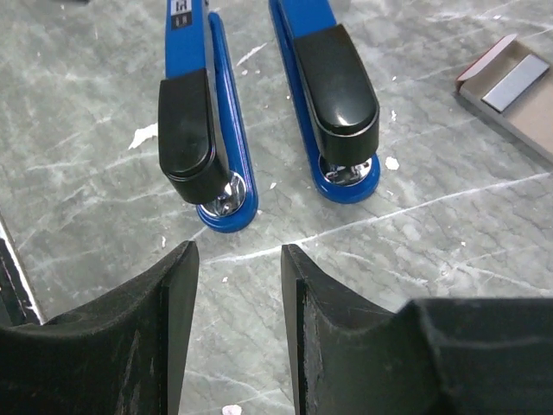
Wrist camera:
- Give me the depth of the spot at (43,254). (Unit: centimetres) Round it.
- about 24 cm
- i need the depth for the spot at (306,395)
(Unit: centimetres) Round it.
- about 8 cm
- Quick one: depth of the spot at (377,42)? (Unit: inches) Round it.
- about 9 in
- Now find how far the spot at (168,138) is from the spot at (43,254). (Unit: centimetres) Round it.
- about 14 cm
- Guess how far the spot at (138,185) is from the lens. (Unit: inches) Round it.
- about 9 in
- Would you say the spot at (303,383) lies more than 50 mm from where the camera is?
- yes
